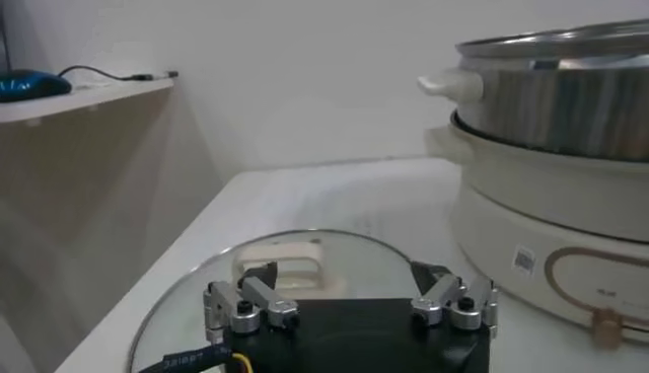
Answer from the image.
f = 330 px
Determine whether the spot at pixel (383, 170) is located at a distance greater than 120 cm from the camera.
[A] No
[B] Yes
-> A
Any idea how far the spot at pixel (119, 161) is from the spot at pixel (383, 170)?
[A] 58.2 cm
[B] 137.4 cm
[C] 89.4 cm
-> A
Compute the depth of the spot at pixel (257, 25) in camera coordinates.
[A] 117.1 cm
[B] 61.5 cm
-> B
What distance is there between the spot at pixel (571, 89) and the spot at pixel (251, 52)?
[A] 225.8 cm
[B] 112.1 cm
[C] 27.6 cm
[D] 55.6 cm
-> D
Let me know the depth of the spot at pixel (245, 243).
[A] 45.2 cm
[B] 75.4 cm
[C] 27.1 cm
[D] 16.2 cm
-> A
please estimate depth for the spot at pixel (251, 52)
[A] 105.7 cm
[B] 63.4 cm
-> B
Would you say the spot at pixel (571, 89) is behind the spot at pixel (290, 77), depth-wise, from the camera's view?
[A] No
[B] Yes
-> A
